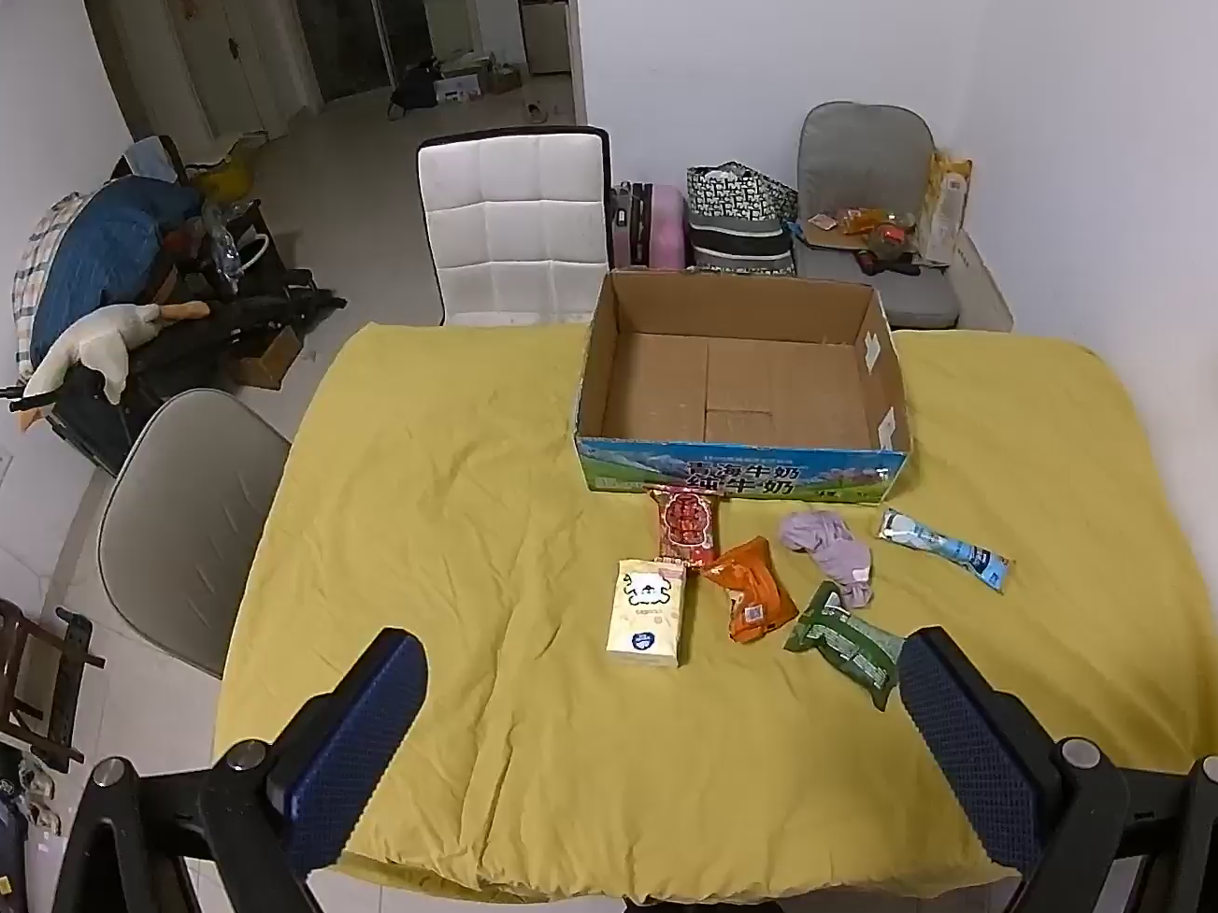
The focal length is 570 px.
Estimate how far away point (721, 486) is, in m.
0.61
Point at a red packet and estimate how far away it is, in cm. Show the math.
Position in the image: (684, 523)
Endpoints: (660, 529), (717, 528)
Size in pixels = √((717 − 660)² + (529 − 528)²) = 57 px
True size ≈ 6.0 cm
Distance = focal length × true size ÷ size in pixels = 570 × 6.0 ÷ 57 = 60.0 cm
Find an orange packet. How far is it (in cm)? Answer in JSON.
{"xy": [752, 591], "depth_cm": 54.2}
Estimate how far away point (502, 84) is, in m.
3.31
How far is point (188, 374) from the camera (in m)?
1.64
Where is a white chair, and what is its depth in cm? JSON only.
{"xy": [511, 221], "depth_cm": 109.7}
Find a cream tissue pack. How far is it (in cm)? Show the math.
Position in the image: (646, 611)
Endpoints: (641, 658), (652, 561)
Size in pixels = √((652 − 641)² + (658 − 561)²) = 98 px
True size ≈ 9.7 cm
Distance = focal length × true size ÷ size in pixels = 570 × 9.7 ÷ 98 = 56.4 cm
